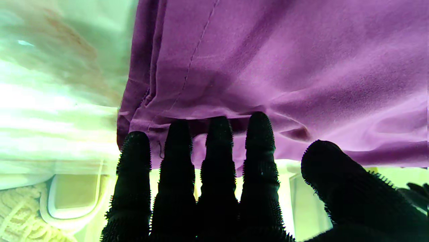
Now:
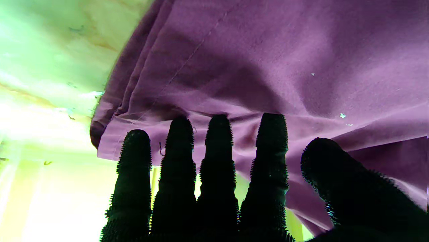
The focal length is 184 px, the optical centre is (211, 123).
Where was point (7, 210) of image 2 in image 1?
hidden
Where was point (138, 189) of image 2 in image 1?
on the gripper
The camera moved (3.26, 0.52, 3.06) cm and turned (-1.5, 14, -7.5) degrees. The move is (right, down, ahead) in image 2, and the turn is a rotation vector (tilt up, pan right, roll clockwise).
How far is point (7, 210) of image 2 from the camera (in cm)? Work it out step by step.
In image 1: hidden, so can't triangulate
Depth by eye ≈ 37.5 cm
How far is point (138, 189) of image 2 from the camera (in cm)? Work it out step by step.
In image 1: it moves with the camera, so can't triangulate
Depth by eye ≈ 9.2 cm
